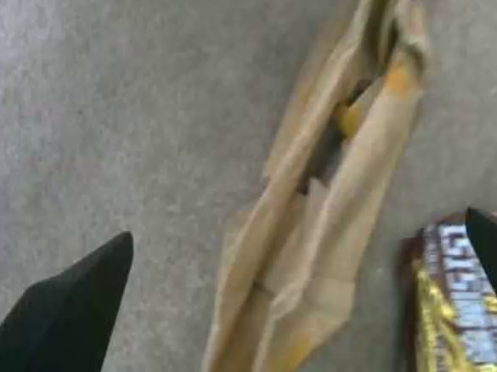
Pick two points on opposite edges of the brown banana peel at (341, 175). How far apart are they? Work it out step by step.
Real span: about 6.9 cm
Opposite edges: (270, 151), (386, 191)
Span in the image = sqrt((386 - 270)^2 + (191 - 151)^2) = 123 px
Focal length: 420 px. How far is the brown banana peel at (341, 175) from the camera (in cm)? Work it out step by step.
Depth = focal length * real span / span in the image = 420 * 6.9 / 123 = 23.6 cm
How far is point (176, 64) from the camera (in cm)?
28.3
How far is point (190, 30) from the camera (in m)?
0.289
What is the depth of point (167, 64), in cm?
28.4
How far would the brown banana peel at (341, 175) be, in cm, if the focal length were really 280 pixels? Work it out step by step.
Depth = focal length * real span / span in the image = 280 * 6.9 / 123 = 15.7 cm
